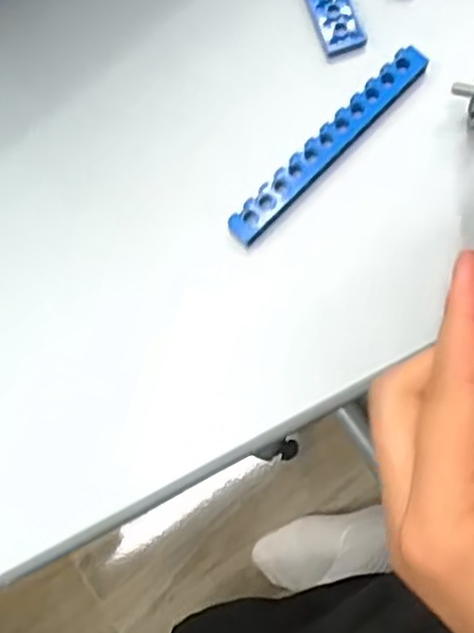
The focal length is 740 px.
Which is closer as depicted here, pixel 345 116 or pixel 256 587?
pixel 345 116

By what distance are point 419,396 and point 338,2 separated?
15.4 centimetres

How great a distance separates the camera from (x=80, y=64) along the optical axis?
0.299 m

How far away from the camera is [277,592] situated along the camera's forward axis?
0.849 meters

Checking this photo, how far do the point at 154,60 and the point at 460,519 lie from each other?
211 mm

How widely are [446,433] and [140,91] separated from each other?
0.185 m

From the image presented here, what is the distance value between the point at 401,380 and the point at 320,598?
17.17 inches

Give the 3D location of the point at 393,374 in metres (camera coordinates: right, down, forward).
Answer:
(0.049, 0.018, 0.232)

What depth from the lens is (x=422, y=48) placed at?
27.7 centimetres

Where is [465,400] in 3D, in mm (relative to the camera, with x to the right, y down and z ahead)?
(65, 24, 209)

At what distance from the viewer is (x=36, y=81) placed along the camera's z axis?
0.982ft

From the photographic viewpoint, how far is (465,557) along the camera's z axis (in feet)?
0.627

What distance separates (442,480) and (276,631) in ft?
1.361

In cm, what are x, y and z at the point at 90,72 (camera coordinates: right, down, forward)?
(-6.0, -10.0, 30.0)

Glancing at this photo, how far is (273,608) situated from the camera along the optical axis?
0.626 metres

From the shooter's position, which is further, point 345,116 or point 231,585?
point 231,585

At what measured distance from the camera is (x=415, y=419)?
0.735ft

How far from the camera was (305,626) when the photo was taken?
558mm

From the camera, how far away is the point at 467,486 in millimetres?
199
